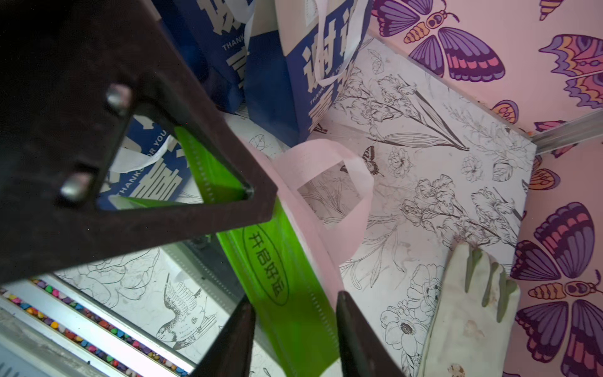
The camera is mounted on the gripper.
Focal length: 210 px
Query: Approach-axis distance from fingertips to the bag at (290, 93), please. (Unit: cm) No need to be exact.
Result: Approx. 23cm.
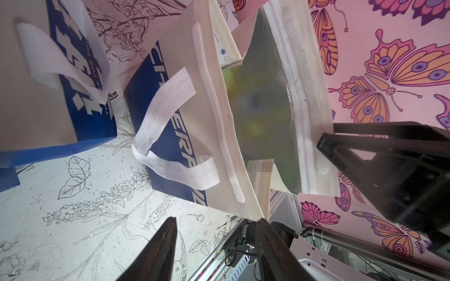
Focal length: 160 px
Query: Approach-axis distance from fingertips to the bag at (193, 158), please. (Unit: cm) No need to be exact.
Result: Approx. 9cm.
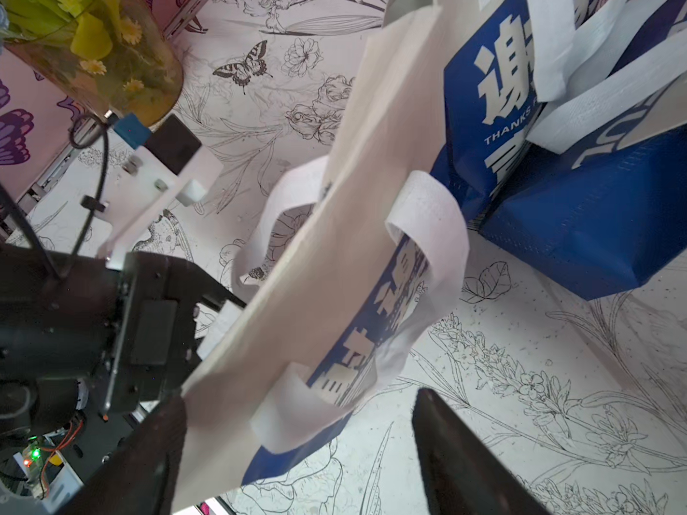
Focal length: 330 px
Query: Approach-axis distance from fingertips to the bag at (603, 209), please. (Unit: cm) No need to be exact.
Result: Approx. 15cm.
